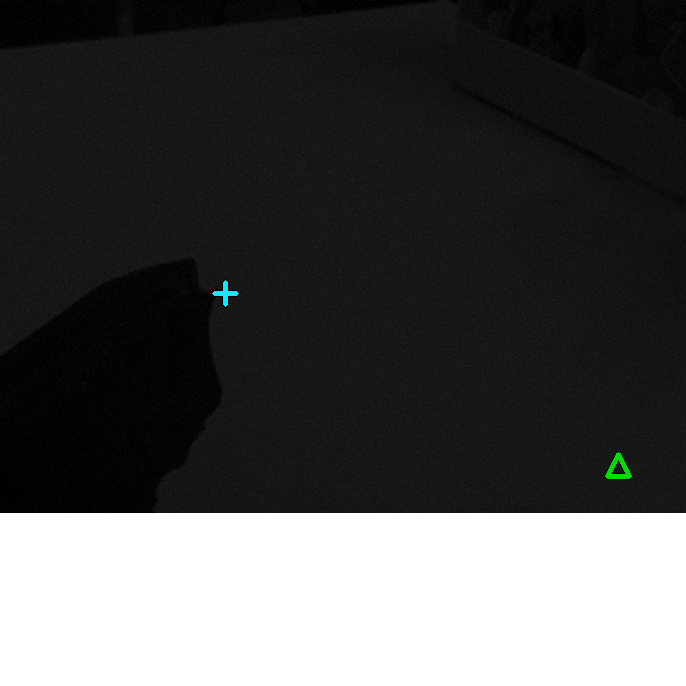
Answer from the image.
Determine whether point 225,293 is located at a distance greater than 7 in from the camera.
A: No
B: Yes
B
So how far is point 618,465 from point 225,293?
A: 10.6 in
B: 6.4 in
B
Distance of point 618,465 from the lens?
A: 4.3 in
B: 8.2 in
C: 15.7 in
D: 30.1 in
B
